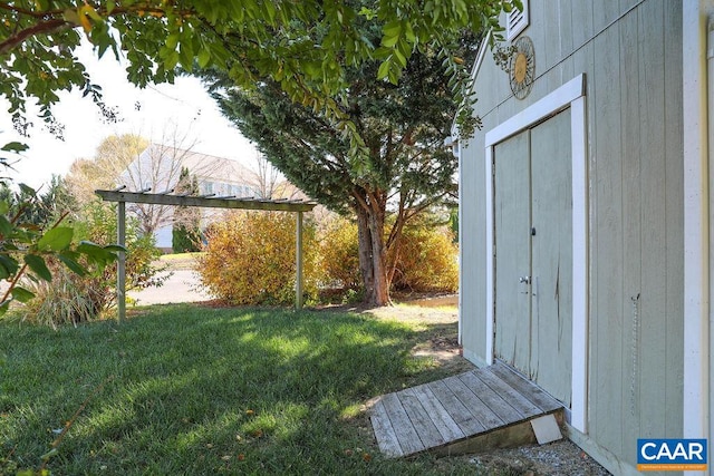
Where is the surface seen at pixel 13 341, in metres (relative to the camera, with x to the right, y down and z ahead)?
(-4.30, 1.30, 5.38)

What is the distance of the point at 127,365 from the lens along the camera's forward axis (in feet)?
14.0

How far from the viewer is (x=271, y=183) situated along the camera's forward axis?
19.0 m

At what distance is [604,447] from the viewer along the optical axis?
2.55 meters

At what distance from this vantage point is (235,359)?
4.47 metres

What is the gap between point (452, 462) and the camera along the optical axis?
8.76ft

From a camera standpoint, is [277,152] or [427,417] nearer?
[427,417]

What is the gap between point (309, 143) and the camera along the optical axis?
7949 mm

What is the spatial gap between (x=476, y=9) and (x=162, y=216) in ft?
59.2

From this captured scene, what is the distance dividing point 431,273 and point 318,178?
15.2 ft

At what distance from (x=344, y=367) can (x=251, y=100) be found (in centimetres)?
544

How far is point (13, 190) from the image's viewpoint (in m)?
1.28

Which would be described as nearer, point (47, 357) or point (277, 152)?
point (47, 357)

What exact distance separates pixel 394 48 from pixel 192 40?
1.66 feet

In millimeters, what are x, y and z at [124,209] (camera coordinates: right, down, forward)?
(-3716, -463, 6848)

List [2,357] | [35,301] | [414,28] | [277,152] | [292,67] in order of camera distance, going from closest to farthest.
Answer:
[2,357] < [414,28] < [292,67] < [35,301] < [277,152]

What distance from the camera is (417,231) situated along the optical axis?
1048 cm

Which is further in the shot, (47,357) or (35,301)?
(35,301)

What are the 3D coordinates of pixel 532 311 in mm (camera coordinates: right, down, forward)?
(1424, 597, 3475)

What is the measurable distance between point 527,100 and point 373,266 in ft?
20.0

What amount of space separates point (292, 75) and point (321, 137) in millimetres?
6031

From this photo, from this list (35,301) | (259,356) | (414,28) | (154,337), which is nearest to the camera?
(414,28)

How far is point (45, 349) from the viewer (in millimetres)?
4934
